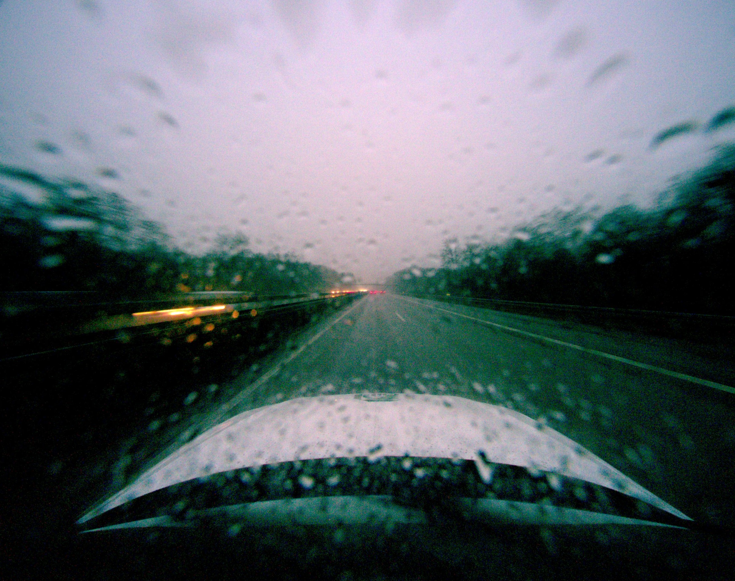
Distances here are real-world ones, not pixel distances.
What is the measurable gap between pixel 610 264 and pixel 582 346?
3412cm

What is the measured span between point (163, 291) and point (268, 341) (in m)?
40.2

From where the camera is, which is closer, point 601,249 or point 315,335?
point 315,335

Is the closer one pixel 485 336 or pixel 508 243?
pixel 485 336

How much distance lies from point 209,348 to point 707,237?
4253cm

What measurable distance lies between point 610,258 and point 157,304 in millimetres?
42166

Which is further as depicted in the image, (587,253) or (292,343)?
(587,253)

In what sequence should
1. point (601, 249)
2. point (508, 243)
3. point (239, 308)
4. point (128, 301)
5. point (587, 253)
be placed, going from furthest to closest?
point (508, 243), point (587, 253), point (601, 249), point (239, 308), point (128, 301)

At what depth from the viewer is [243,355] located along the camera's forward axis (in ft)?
20.3

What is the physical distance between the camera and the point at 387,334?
963cm

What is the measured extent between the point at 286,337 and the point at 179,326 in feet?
10.8

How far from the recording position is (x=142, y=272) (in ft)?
120

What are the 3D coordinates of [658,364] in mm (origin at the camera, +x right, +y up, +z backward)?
(5590, -1449, -5378)

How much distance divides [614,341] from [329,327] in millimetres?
9386

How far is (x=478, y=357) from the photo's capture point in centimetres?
618

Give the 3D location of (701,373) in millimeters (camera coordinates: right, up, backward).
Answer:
(5702, -1442, -4770)

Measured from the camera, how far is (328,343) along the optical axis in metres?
7.91

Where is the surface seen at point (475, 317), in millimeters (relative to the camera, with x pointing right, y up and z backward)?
(5618, -1532, -14999)

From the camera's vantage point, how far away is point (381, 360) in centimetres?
604

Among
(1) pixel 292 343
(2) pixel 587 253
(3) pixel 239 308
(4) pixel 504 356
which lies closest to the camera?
(4) pixel 504 356

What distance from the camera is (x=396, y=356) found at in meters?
6.38

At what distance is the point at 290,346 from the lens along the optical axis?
7655 mm

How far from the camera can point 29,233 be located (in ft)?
114
